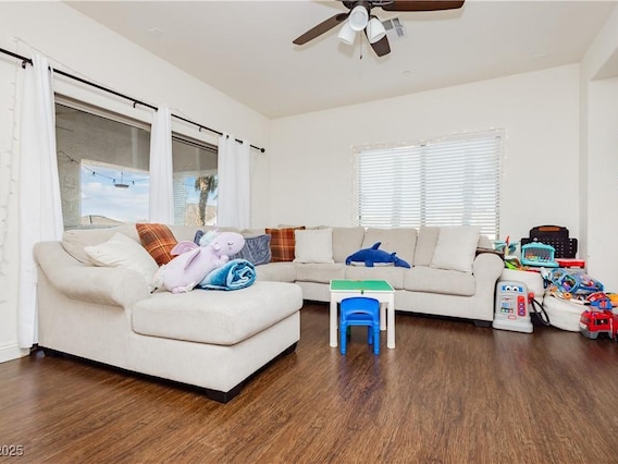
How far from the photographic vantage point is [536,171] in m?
3.74

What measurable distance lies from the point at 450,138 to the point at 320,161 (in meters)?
1.89

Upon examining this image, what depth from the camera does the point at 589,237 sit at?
10.7 ft

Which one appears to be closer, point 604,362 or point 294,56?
point 604,362

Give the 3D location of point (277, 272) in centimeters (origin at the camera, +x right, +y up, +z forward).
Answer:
(-33, -44, 346)

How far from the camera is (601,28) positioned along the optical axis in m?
2.90

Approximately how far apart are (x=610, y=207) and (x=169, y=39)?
4.64 m

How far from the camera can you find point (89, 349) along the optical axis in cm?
200

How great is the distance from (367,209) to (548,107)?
2.44 m

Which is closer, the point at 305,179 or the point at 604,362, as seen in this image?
the point at 604,362

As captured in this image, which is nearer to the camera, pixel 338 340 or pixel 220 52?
pixel 338 340

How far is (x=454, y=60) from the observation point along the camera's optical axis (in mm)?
3465

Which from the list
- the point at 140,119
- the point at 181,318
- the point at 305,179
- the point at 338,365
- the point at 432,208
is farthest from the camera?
the point at 305,179

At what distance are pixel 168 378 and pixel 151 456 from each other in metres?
0.54

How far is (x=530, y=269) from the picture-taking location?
3.16 metres

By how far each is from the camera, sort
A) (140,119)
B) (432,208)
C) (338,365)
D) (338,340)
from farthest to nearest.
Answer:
(432,208) > (140,119) > (338,340) > (338,365)

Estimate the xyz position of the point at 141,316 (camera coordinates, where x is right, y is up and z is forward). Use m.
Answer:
(-0.93, -0.47, 1.79)

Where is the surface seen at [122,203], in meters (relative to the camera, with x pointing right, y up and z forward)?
(-1.85, 0.29, 3.19)

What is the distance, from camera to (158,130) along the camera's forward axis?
10.9 feet

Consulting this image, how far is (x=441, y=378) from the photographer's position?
6.19 feet

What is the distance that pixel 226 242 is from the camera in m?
2.17

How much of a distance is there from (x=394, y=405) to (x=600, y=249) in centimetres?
305

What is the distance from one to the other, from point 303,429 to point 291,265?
244cm
